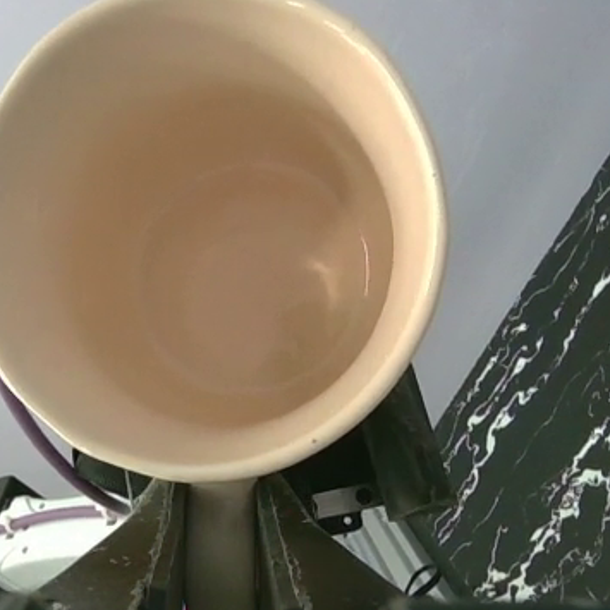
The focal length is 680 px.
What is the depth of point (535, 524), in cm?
58.2
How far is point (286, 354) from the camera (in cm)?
14.6
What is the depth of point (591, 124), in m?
0.721
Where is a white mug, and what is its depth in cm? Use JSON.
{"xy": [201, 208], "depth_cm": 14.7}
